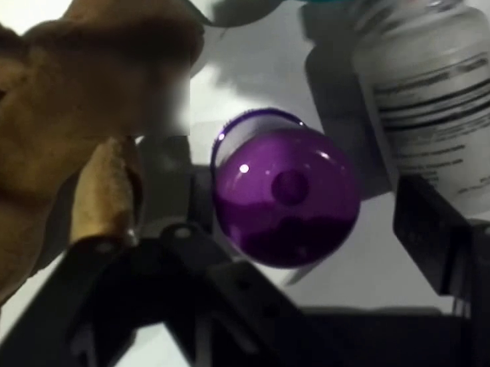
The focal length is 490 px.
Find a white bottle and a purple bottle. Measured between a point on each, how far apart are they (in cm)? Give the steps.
White bottle: at (424, 58), depth ≈ 15.3 cm
Purple bottle: at (285, 183), depth ≈ 14.5 cm
Gap in the image plane ≈ 5.9 cm
Depth gap = 15.3 − 14.5 = 0.8 cm
Distance = √(gap in the image plane² + depth gap²) = √(5.9² + 0.8²) = 6.0 cm
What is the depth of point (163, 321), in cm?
12.0
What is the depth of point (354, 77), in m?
0.199
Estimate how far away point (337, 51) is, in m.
0.197
